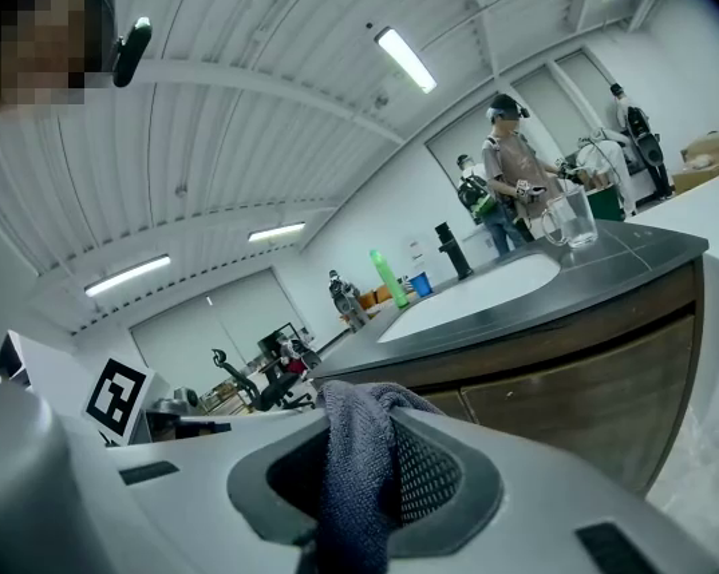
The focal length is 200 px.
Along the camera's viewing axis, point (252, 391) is 1.92 m out.
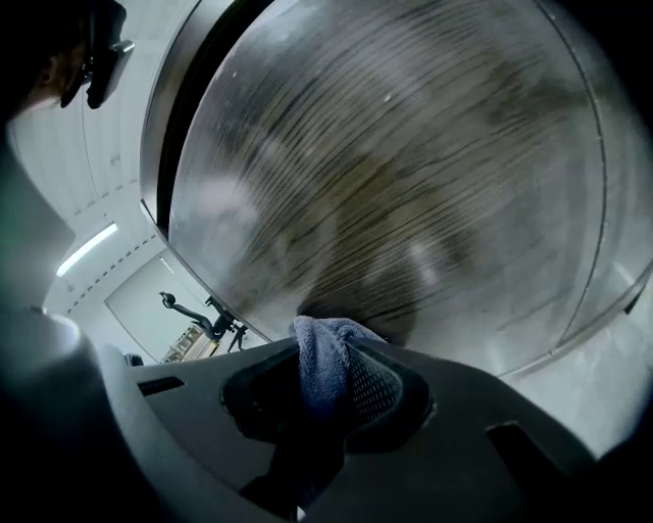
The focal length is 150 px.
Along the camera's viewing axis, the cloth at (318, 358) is 0.08 m out.
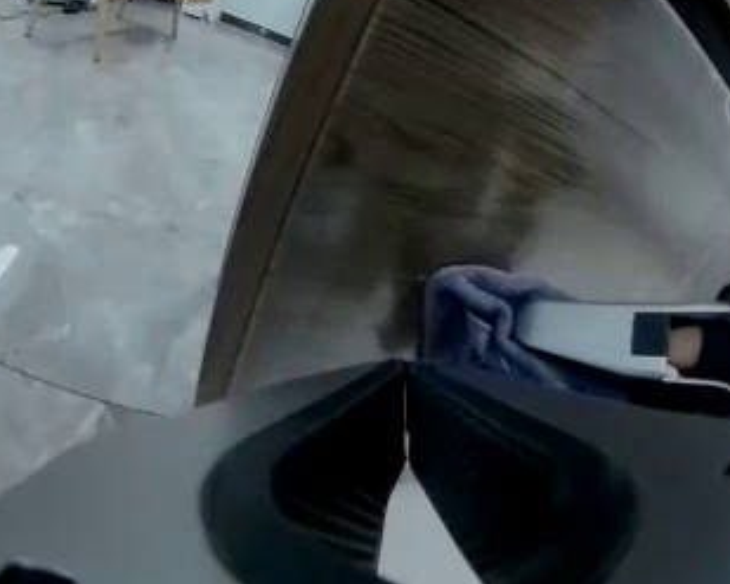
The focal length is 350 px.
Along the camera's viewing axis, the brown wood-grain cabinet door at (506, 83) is 0.11 m out.
